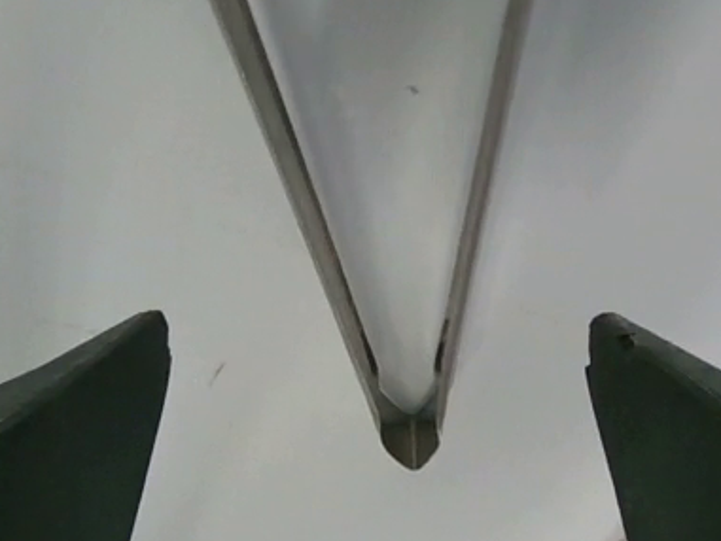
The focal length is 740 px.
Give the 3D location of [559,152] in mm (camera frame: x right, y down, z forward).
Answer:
(55, -33, 202)

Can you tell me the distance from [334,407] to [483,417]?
2.07 inches

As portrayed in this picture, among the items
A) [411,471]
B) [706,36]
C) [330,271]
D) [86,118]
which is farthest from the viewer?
[411,471]

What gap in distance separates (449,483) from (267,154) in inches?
5.79

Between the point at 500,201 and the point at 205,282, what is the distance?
0.10 metres

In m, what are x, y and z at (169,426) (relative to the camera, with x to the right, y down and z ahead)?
(-0.069, 0.056, 0.273)

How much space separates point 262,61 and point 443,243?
7.4 cm

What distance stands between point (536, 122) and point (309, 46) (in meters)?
0.06

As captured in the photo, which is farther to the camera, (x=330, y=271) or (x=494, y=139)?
(x=330, y=271)

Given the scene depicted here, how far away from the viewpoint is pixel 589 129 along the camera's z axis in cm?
19.8

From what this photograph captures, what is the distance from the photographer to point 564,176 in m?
0.21

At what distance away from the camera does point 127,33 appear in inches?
7.50

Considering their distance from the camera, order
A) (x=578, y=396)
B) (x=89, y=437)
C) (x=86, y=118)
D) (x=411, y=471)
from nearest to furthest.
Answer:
(x=89, y=437) → (x=86, y=118) → (x=578, y=396) → (x=411, y=471)

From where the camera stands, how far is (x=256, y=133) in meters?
0.20

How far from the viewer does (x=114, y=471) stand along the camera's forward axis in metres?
0.12

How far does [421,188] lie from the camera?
0.21m

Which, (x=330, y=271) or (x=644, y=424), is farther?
(x=330, y=271)

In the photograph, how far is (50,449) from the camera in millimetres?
100

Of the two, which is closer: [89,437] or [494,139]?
[89,437]

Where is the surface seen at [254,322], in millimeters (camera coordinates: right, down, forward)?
(-34, 17, 243)

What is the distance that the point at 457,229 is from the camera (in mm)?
218

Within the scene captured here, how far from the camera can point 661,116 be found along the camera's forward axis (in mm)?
194

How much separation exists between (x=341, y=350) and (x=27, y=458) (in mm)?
157
